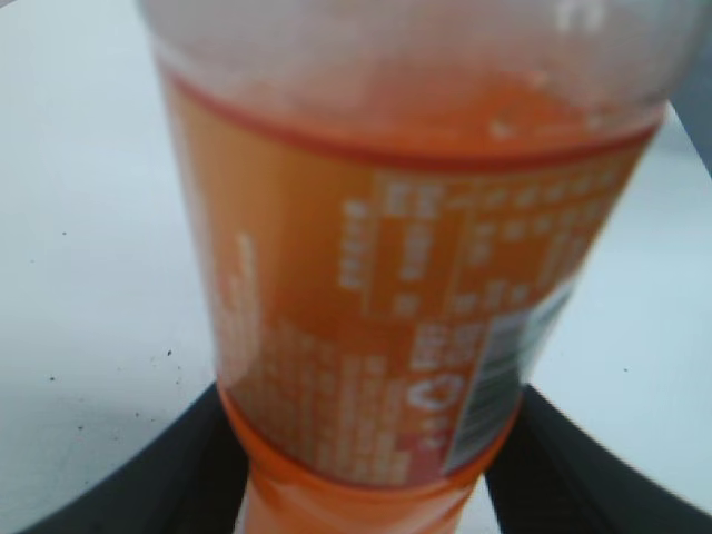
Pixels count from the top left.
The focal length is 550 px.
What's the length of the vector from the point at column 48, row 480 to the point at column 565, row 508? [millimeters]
roughly 141 mm
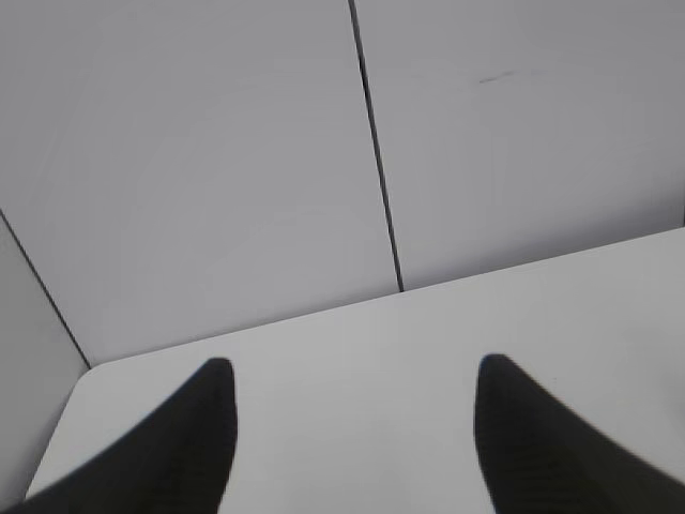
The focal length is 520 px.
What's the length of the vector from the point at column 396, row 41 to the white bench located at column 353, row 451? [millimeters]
roughly 361 mm
